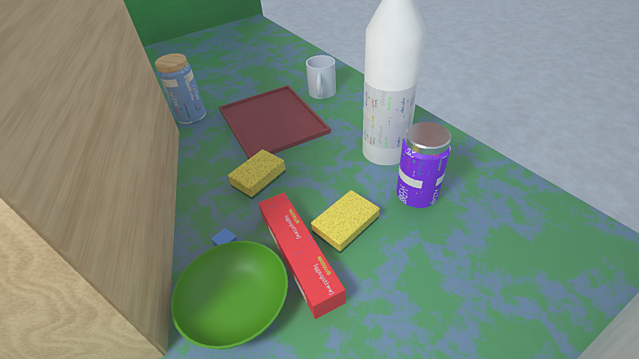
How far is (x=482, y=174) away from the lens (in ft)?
2.01

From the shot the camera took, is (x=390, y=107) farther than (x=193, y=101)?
No

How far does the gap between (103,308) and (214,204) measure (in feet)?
0.94

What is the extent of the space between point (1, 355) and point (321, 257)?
34.6 centimetres

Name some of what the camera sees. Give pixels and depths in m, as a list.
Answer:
- jar (423, 164): 0.497 m
- sponge (257, 174): 0.607 m
- bowl (229, 295): 0.475 m

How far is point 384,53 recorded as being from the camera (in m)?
0.50

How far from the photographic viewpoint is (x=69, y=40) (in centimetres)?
36.2

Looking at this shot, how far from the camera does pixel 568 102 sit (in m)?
1.94

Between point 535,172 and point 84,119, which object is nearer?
point 84,119

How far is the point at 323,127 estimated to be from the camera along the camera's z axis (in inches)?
29.14

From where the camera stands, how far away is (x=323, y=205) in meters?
0.59

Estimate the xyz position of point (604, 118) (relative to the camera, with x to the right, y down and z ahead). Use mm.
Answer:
(1487, -318, 1816)

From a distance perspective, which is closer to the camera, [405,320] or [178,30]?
[405,320]

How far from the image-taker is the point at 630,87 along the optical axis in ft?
6.59

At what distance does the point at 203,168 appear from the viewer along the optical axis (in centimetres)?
67.5

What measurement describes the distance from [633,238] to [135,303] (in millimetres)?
665

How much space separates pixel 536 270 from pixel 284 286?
0.34 m

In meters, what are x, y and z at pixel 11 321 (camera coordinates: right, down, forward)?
(-0.275, 0.127, 0.310)
